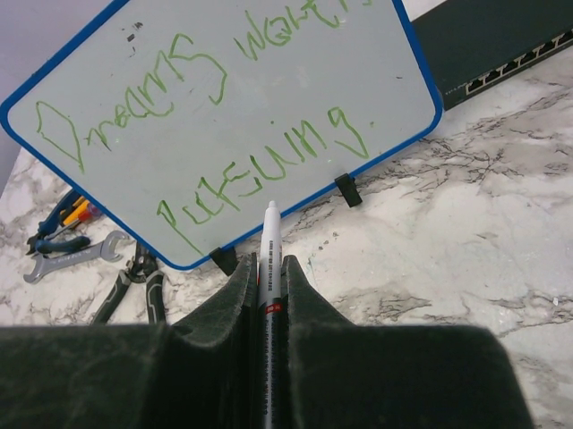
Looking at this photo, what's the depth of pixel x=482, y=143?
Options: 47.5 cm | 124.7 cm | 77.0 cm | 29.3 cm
29.3 cm
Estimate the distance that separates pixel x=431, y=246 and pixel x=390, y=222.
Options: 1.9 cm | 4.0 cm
4.0 cm
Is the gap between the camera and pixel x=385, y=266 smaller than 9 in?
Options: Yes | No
No
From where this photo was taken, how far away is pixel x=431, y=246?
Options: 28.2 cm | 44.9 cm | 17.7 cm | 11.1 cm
28.2 cm
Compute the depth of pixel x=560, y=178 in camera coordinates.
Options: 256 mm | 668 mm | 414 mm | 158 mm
256 mm
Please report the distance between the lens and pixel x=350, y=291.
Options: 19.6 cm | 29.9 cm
29.9 cm
